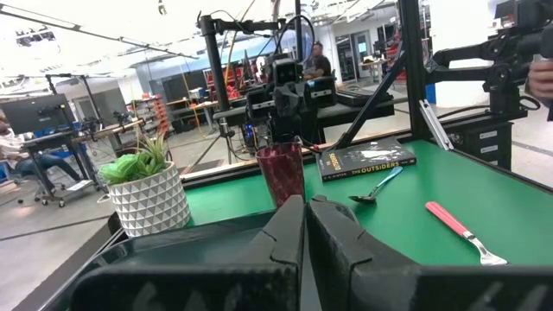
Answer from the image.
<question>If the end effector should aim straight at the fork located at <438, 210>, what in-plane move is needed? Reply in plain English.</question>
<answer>242 mm to the right and 171 mm down in the tool frame.</answer>
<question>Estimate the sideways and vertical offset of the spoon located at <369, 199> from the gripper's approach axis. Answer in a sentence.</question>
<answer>The alignment correction needed for the spoon located at <369, 199> in the tool frame is 155 mm to the right and 190 mm down.</answer>
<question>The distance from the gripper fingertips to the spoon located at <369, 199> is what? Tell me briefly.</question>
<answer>438 mm away.</answer>
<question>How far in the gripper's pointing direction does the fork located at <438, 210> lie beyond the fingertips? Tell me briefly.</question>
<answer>Roughly 291 mm ahead of the tips.</answer>
